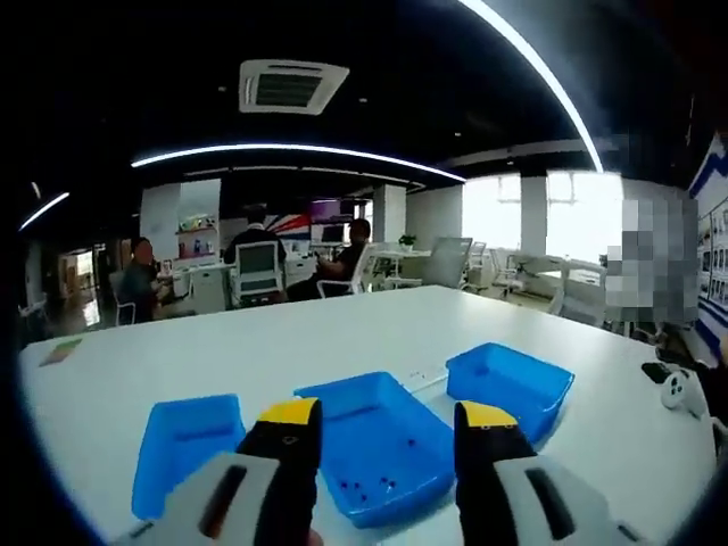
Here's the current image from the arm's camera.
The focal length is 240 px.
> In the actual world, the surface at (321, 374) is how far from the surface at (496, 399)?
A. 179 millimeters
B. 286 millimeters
B
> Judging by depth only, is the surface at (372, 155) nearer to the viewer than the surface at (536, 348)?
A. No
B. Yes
A
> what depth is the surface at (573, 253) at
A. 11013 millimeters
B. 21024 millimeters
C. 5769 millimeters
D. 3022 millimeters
D
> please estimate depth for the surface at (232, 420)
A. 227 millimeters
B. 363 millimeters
A
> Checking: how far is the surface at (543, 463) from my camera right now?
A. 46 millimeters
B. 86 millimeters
A
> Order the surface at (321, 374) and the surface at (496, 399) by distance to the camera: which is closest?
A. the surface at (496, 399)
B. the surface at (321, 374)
A
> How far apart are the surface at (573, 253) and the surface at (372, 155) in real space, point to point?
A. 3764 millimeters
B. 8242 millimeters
A
